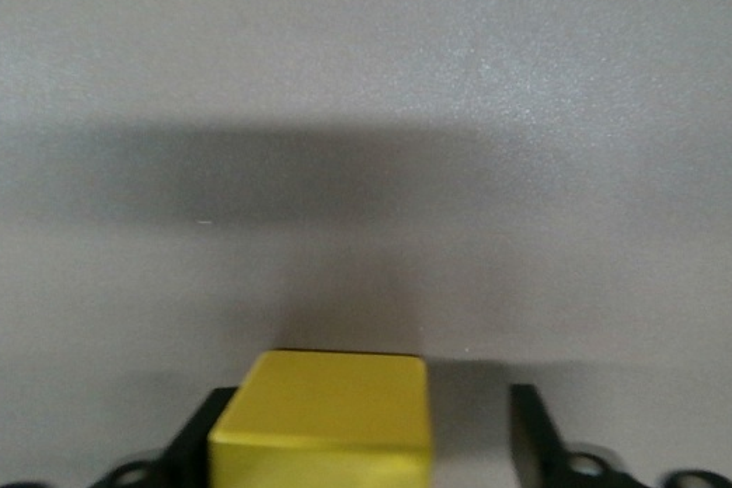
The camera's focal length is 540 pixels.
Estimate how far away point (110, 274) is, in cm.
15.3
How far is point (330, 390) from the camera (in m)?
0.137
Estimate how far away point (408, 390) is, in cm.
13.9
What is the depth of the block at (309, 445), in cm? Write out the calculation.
Actual span ≈ 4.7 cm
Opposite edges: (209, 445), (432, 445)
Span in pixels = 432 - 209 = 223 px
Depth = focal length · actual span / span in pixels = 540 · 4.7 / 223 = 11.4 cm
